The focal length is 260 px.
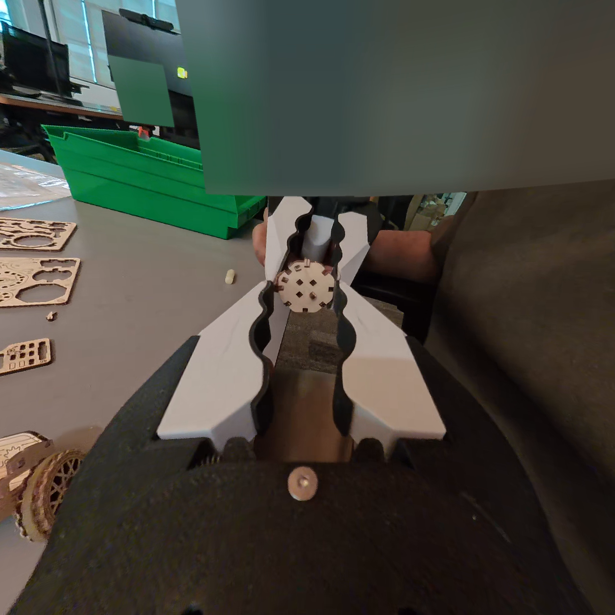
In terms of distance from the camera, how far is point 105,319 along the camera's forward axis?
0.235m

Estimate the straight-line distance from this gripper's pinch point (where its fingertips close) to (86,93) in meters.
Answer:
6.897

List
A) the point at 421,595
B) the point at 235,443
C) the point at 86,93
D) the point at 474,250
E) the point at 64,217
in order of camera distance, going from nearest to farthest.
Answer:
the point at 421,595 < the point at 235,443 < the point at 474,250 < the point at 64,217 < the point at 86,93

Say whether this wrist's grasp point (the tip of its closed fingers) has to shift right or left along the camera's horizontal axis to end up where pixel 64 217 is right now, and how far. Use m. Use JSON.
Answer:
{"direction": "left", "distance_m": 0.353}

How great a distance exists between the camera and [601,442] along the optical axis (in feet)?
0.359

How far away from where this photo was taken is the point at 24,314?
0.712 ft

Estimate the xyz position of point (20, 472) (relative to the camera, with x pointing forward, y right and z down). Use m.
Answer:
(0.108, -0.120, 0.069)

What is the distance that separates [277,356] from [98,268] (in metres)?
0.234

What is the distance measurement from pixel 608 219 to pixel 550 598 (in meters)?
0.164

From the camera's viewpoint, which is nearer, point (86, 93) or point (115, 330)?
point (115, 330)

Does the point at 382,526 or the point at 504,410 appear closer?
the point at 382,526

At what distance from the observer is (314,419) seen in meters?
0.202

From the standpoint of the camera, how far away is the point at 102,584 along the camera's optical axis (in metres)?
0.039

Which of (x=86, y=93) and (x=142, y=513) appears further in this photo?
(x=86, y=93)

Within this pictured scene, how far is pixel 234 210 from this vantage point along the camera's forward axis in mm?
415

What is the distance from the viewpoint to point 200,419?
6.6 centimetres

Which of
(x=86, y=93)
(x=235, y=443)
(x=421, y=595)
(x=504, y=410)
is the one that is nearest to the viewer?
(x=421, y=595)

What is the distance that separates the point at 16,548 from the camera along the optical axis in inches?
4.45

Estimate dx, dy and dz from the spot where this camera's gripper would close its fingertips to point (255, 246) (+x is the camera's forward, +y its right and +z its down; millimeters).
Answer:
(63, -43, -37)

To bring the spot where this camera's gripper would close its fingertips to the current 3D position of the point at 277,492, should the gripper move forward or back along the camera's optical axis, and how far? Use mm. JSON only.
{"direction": "back", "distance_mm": 104}

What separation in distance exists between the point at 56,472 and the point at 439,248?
0.390 meters

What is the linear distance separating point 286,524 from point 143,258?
37.2 centimetres

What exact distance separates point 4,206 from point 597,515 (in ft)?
2.105

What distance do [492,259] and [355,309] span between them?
14.6cm

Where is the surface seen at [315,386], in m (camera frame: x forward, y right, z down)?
(0.229, 0.007, 0.070)

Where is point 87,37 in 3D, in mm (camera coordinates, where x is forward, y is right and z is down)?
(4655, -3973, -4874)

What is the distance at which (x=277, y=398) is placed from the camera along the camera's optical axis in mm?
211
